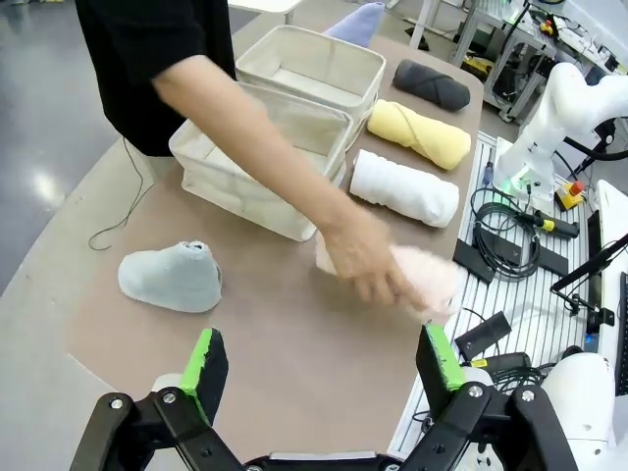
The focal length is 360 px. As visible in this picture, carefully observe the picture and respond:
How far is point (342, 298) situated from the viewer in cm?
60.0

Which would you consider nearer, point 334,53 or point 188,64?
point 188,64

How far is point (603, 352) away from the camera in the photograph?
0.667 metres

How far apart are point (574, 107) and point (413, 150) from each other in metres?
0.419

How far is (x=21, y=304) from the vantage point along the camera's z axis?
1.311 meters

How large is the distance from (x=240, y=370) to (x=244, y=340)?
0.050 m

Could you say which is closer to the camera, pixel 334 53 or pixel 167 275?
pixel 167 275

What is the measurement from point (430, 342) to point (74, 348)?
608 millimetres

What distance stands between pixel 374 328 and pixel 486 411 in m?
0.504

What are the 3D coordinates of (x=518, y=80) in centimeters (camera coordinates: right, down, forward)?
(156.0, -120.4, 219.3)

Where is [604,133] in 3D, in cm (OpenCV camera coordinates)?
(184.1, -66.7, 162.3)

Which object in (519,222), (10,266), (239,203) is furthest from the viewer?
(10,266)

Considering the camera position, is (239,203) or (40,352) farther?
(40,352)

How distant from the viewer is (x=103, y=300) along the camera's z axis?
546 mm

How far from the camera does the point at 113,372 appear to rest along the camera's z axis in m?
0.494

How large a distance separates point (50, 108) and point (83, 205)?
3.526 feet

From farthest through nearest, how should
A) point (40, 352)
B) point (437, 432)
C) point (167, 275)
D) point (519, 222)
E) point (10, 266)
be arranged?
1. point (10, 266)
2. point (40, 352)
3. point (519, 222)
4. point (167, 275)
5. point (437, 432)

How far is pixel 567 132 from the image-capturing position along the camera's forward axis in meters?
0.727

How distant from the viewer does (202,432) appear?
3.26 inches

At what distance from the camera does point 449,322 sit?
754mm

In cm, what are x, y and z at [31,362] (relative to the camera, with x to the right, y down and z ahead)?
(-129.1, 56.4, 119.7)

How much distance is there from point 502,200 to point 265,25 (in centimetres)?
258.3

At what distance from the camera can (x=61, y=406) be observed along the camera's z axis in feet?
3.734
